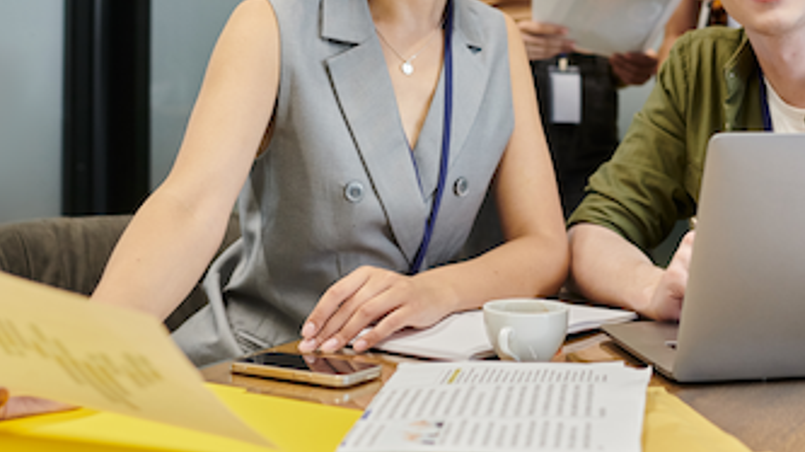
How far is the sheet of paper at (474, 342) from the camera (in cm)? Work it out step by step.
Opposite edges: (379, 345), (635, 316)
Physical span: about 28.9 cm
Span in the image = sqrt((635 - 379)^2 + (345 - 316)^2) = 258 px
Focal length: about 1170 px
Depth = focal length * physical span / span in the image = 1170 * 28.9 / 258 = 131.1 cm
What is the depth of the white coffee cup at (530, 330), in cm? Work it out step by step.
Opposite edges: (484, 326), (568, 326)
Physical span: about 8.3 cm
Span in the image = 568 - 484 = 84 px
Depth = focal length * physical span / span in the image = 1170 * 8.3 / 84 = 115.6 cm
